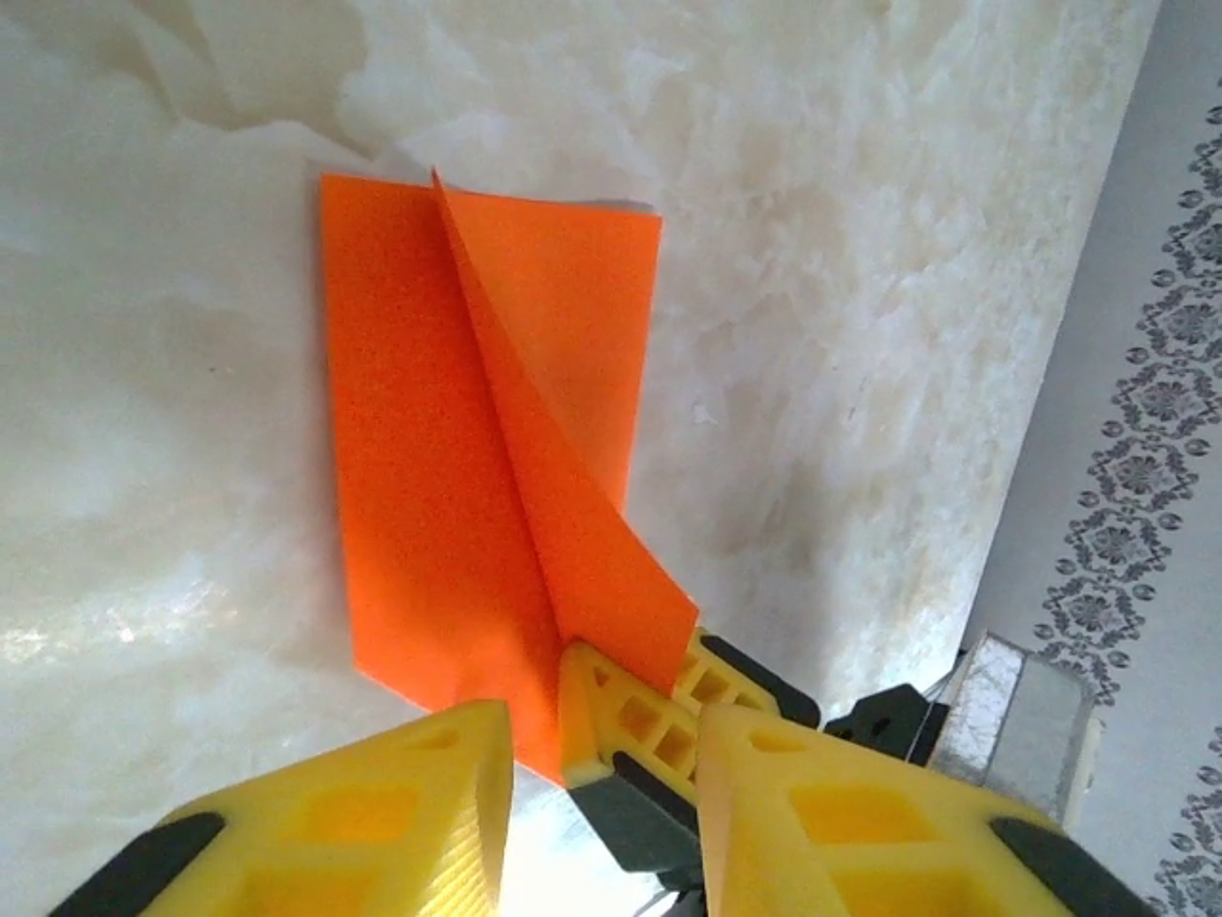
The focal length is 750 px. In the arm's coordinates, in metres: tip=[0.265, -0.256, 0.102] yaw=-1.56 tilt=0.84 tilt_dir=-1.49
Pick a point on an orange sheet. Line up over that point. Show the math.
Orange sheet: pixel (489, 316)
Spot straight below the gripper: (271, 520)
Error right in the picture ≈ 0.048 m
Error up in the picture ≈ 0.035 m
Picture right, in the arm's axes = (cos(yaw), sin(yaw)) = (cos(-1.56), sin(-1.56)) = (0.011, -1.000)
Picture up, in the arm's axes = (-sin(yaw), cos(yaw)) = (1.000, 0.011)
Move = error right × picture right + error up × picture up = 0.048 × (0.011, -1.000) + 0.035 × (1.000, 0.011) = (0.036, -0.048) m
New position = tip + move = (0.265, -0.256) + (0.036, -0.048) = (0.301, -0.304) m
Distance to move = √(0.036² + (-0.048)²) = 0.060 m
Already lined up (within 0.02 m)? 0.060 ≥ 0.02, so no
